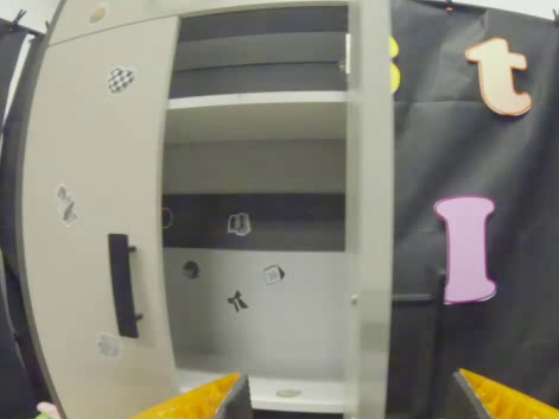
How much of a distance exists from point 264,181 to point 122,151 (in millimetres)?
332

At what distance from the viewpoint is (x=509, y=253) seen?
33.76 inches

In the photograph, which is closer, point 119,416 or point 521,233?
point 119,416

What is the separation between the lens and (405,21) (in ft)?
2.97

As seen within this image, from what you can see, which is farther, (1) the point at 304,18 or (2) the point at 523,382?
(2) the point at 523,382

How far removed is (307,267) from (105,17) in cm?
61.3

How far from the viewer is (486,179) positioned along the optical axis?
0.86 meters

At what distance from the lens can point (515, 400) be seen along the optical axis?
95 mm

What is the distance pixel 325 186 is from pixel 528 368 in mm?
870

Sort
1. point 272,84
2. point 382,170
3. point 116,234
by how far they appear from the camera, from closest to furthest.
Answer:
point 382,170
point 116,234
point 272,84

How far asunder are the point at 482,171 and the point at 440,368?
615 mm

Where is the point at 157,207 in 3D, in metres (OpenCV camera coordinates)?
(-0.150, -0.005, 0.448)

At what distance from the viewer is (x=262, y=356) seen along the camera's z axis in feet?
2.37

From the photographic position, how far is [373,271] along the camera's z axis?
0.556ft

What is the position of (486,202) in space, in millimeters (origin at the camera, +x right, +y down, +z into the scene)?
(517, -27, 858)

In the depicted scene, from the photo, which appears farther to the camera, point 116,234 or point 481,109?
point 481,109

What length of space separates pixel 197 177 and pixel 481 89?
2.482 ft

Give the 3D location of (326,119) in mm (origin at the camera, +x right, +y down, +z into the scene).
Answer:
(62, -141, 508)

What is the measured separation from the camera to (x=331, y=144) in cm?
71.3

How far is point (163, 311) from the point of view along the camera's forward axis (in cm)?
45.2

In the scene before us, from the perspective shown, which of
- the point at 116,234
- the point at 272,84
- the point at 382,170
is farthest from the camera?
the point at 272,84

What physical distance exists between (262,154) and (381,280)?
592mm

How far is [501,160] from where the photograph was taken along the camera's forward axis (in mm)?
855
